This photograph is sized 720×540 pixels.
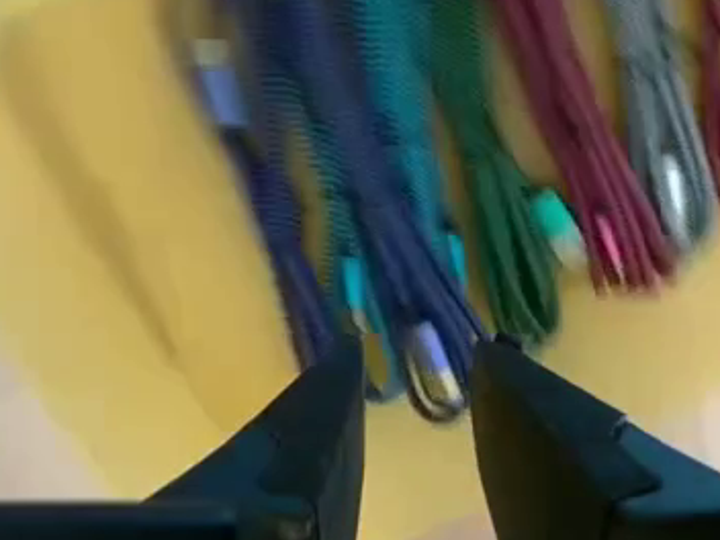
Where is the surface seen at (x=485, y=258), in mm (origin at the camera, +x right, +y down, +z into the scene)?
(43, -4, 224)

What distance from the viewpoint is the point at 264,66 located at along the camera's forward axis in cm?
19.7

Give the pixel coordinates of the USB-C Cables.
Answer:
(471,125)

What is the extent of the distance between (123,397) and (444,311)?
11.8 centimetres

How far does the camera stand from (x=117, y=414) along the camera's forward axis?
0.781ft

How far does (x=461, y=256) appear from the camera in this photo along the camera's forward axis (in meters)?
0.22

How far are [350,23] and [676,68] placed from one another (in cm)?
10.6

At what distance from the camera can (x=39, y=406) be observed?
0.23m

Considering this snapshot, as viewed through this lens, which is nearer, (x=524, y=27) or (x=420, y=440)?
(x=524, y=27)

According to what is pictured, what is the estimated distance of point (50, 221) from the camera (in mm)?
212

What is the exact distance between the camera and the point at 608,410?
0.256 ft

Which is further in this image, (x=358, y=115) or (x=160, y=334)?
(x=160, y=334)

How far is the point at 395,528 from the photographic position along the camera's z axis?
0.891ft

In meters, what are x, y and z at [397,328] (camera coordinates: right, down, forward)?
(0.013, 0.019, 0.223)

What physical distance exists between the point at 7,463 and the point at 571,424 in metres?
0.23

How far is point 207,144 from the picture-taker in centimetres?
21.0

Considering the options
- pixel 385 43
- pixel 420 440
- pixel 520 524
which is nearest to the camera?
pixel 520 524

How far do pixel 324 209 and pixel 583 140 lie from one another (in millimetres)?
86
